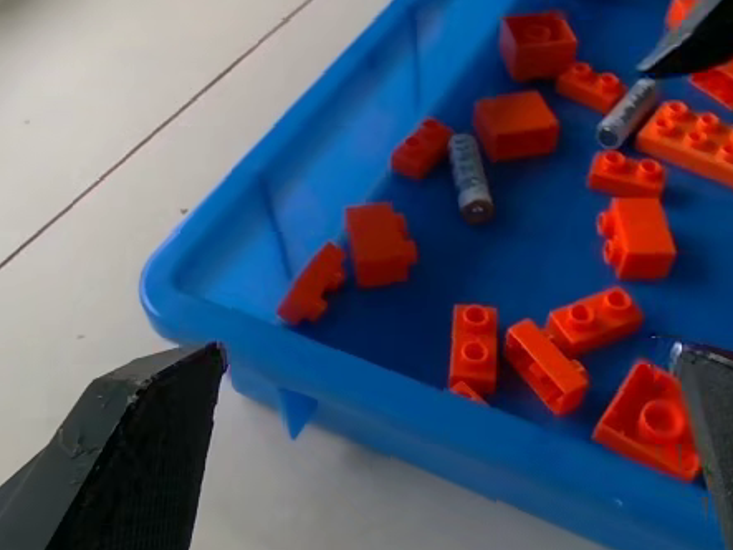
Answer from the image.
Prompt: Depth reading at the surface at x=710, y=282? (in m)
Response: 0.242 m

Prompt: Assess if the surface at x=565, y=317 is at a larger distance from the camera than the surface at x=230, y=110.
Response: No

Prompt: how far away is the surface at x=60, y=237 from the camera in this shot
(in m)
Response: 0.274 m

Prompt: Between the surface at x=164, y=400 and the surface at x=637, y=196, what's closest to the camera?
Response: The surface at x=164, y=400

